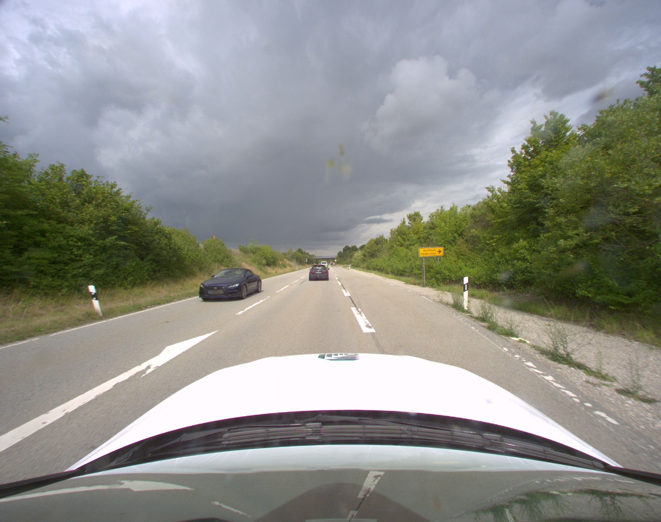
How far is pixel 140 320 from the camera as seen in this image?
718 centimetres

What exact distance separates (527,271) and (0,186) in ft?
66.3

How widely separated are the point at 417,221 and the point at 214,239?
2689 centimetres

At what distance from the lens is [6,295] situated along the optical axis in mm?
8672

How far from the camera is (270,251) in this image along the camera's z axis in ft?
169

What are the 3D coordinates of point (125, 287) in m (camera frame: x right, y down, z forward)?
(-11.05, 1.46, 13.03)

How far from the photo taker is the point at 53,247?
10.1 meters

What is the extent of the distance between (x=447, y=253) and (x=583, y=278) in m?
12.1

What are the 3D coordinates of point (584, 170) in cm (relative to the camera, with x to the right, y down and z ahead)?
(613, -215, 607)

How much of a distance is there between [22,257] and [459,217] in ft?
81.8

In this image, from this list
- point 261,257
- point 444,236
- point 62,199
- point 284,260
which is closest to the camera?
point 62,199

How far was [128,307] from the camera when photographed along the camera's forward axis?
949 cm

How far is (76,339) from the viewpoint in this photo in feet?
17.7

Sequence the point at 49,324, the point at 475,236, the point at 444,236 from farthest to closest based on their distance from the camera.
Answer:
1. the point at 444,236
2. the point at 475,236
3. the point at 49,324

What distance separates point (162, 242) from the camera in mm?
16319

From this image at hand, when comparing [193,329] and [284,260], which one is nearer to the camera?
[193,329]

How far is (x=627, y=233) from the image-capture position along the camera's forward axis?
663 cm

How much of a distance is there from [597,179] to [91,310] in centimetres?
1607

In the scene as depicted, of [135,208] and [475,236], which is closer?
[135,208]

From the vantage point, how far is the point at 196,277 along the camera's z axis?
2107 cm

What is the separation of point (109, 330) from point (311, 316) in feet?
16.3

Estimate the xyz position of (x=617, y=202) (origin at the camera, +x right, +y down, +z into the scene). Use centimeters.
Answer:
(834, -167, 731)

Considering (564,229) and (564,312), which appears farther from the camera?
(564,312)
